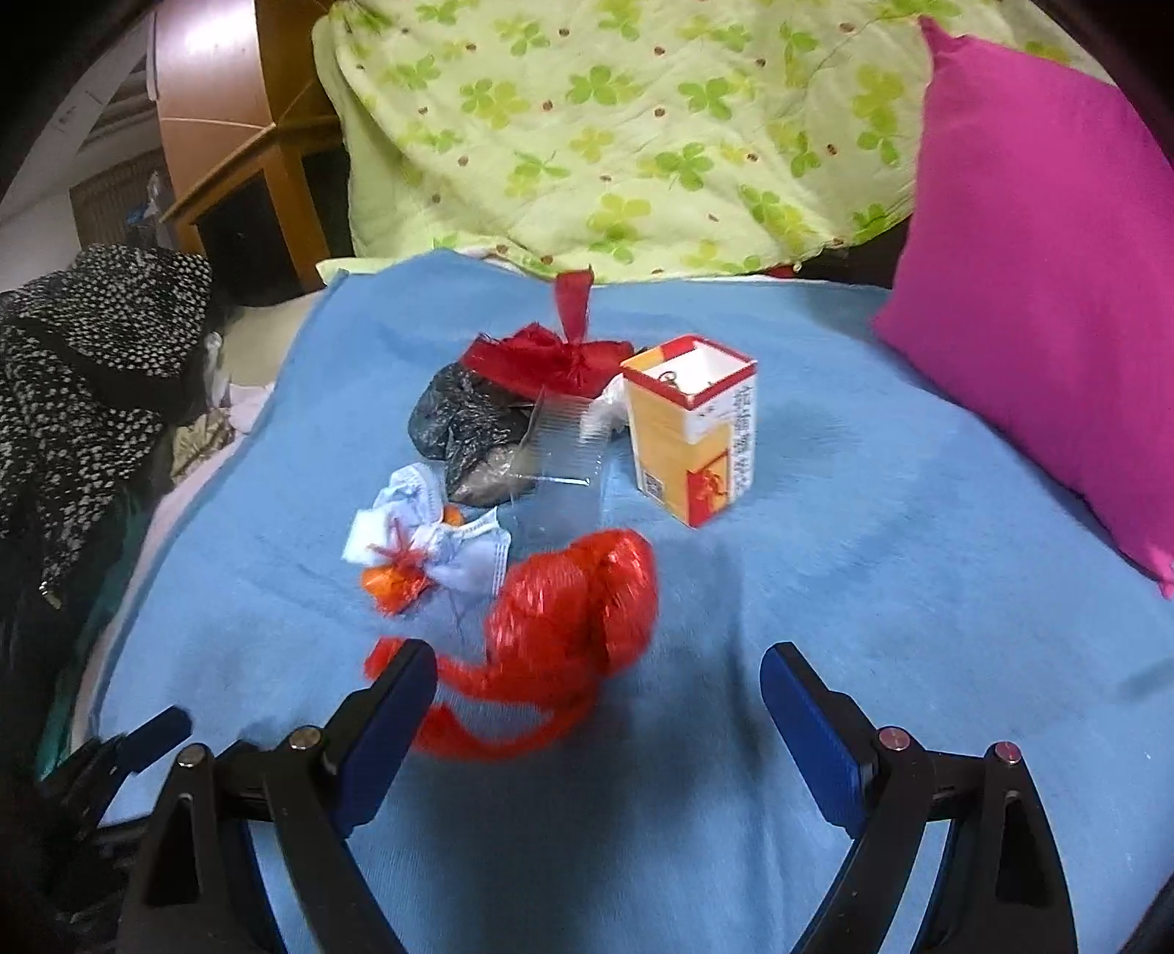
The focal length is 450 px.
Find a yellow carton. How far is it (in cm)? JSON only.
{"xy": [690, 389], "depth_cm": 18.0}
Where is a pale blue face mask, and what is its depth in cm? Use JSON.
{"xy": [467, 558], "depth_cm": 20.9}
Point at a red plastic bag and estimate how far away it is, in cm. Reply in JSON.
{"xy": [572, 614], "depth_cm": 16.1}
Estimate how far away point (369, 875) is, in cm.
12.8
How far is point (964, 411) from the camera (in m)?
0.261
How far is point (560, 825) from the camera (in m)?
0.142
